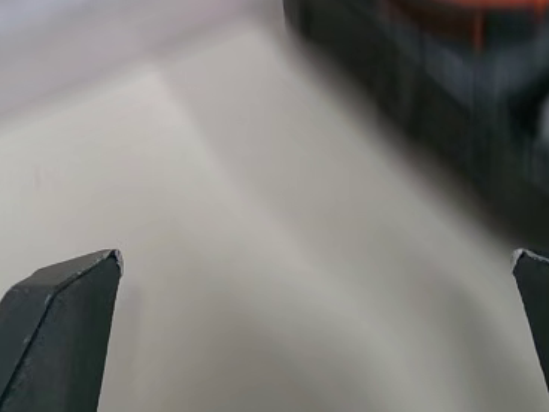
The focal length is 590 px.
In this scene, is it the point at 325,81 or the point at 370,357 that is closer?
the point at 370,357

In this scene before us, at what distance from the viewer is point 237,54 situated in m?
0.19

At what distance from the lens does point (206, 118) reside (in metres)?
0.17

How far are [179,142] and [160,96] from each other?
0.02 m

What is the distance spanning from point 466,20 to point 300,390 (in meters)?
0.10

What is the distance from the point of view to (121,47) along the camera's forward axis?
0.625 ft

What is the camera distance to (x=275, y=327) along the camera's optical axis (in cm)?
12.0

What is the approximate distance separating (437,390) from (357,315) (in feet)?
0.07

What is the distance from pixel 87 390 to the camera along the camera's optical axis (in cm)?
8.1

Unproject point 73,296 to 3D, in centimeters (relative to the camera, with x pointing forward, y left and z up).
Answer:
(8.0, 2.8, -1.2)

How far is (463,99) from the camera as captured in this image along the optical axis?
0.13 metres

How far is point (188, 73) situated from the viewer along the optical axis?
182 millimetres

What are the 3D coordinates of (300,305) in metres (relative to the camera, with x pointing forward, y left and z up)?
(0.124, -0.005, -0.021)

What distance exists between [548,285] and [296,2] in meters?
0.12

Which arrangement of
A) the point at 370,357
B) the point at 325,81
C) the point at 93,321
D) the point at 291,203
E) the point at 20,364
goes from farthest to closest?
the point at 325,81 → the point at 291,203 → the point at 370,357 → the point at 93,321 → the point at 20,364

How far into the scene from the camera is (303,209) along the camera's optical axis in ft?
0.47

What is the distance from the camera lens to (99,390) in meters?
0.09

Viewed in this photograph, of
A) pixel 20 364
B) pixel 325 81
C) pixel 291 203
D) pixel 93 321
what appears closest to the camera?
pixel 20 364

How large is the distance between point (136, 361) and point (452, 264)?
2.76 inches

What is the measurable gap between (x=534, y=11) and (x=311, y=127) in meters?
0.07

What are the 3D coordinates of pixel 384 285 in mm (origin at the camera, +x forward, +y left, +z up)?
(126, -24, -17)

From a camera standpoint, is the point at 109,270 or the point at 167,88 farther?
the point at 167,88

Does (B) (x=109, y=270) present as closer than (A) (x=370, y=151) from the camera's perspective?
Yes
